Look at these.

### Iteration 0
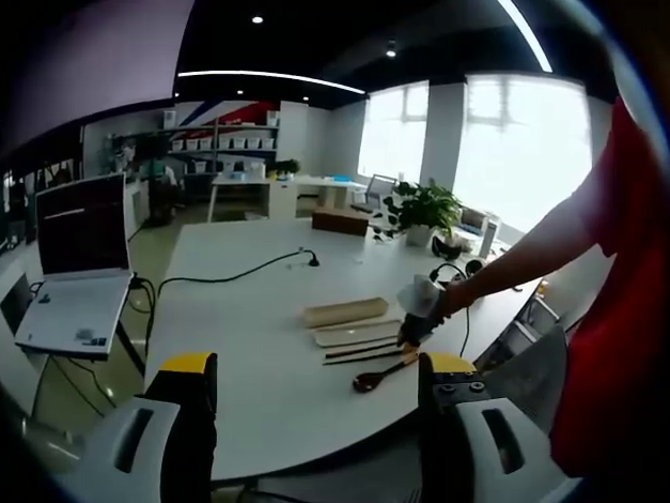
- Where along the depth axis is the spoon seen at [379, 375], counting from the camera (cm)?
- ~40 cm.
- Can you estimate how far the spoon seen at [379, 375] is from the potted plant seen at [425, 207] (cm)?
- ~93 cm.

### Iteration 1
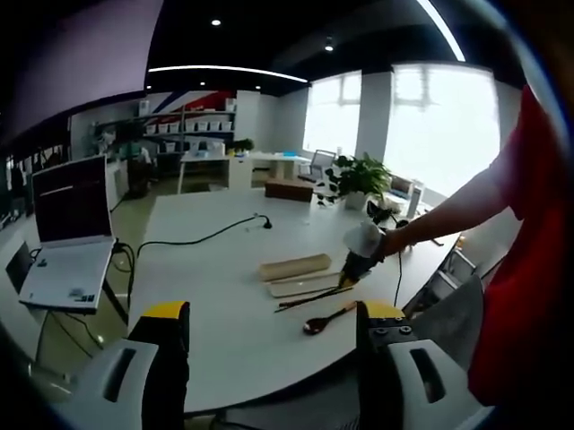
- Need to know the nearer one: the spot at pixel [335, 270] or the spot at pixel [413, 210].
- The spot at pixel [335, 270].

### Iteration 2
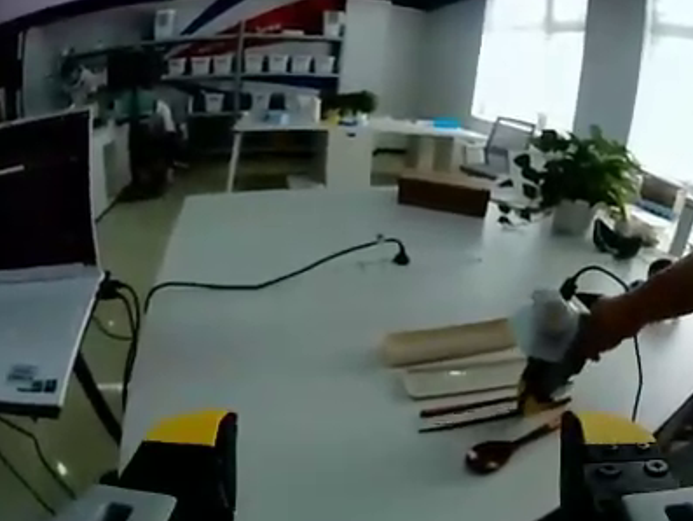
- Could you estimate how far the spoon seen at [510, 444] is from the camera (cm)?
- ~37 cm.
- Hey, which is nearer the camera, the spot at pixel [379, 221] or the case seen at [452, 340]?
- The case seen at [452, 340].
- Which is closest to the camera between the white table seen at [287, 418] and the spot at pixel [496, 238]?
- The white table seen at [287, 418].

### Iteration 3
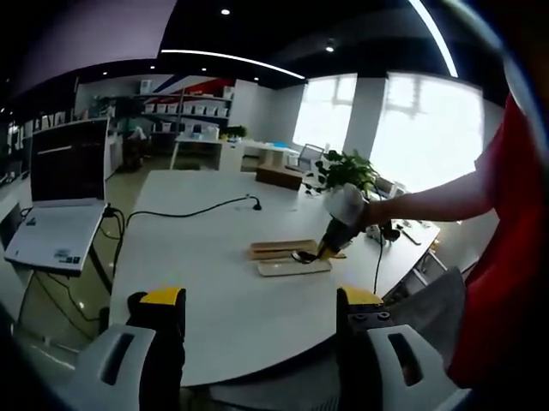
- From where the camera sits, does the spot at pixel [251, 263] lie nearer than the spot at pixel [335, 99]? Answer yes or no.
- Yes.
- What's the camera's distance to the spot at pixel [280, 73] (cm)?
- ~445 cm.

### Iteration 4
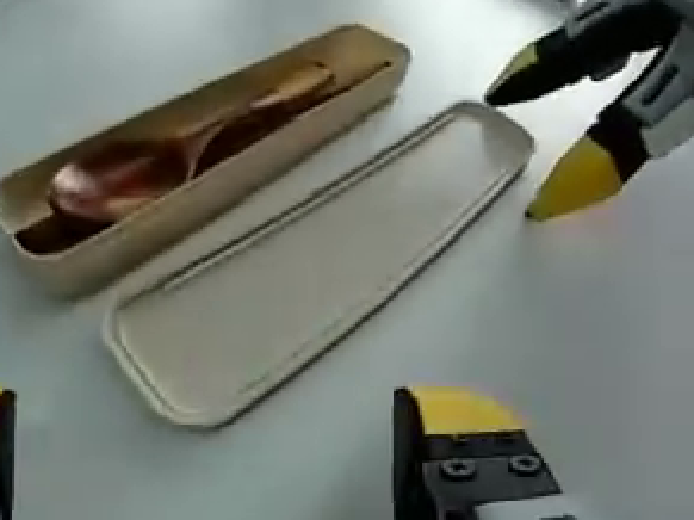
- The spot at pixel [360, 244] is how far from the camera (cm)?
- ~20 cm.
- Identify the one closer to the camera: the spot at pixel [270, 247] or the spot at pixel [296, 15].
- The spot at pixel [270, 247].

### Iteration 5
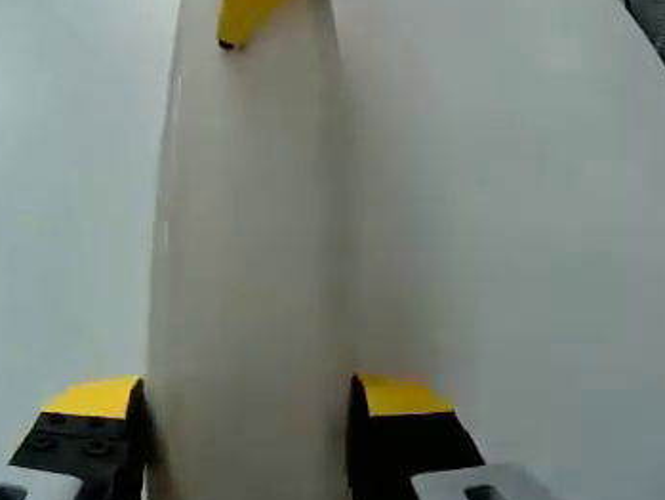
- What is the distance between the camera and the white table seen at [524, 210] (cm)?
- ~16 cm.
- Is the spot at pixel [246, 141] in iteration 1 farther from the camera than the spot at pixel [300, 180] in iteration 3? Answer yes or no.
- Yes.
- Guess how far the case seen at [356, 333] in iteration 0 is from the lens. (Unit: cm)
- ~52 cm.
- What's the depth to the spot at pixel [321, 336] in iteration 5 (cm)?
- ~10 cm.
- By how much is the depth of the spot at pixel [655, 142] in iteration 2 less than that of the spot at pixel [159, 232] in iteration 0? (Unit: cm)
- 97 cm.
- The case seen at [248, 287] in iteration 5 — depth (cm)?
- ~9 cm.
